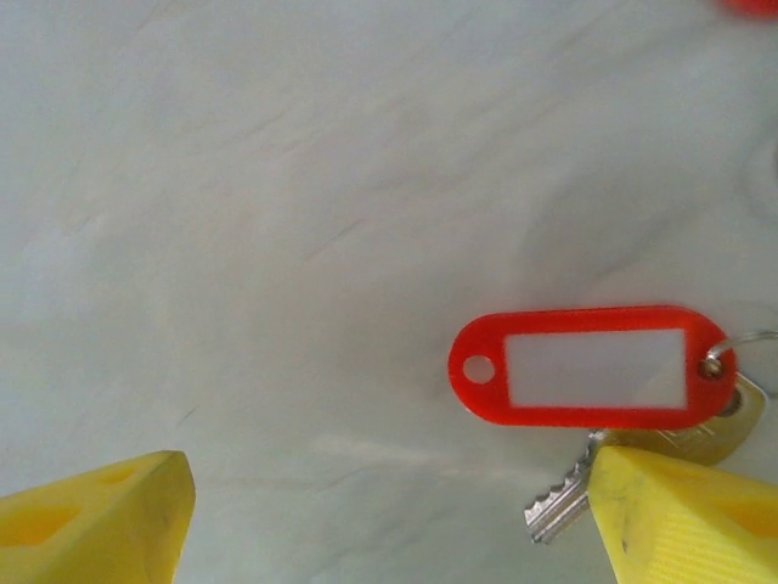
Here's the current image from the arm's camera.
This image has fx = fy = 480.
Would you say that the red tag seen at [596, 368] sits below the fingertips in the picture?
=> nope
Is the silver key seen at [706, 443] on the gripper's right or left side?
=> right
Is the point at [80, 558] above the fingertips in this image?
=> nope
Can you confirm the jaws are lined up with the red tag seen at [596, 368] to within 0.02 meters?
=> nope
